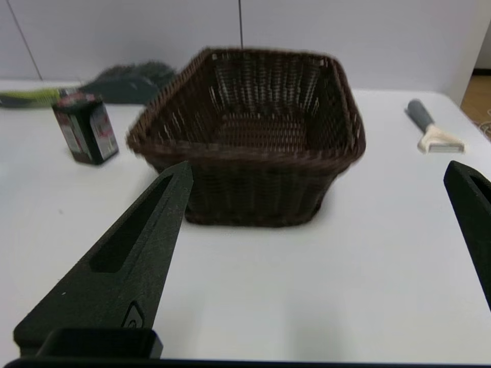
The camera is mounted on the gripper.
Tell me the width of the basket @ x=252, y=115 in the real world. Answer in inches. 8.1
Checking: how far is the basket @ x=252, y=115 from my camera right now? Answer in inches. 21.0
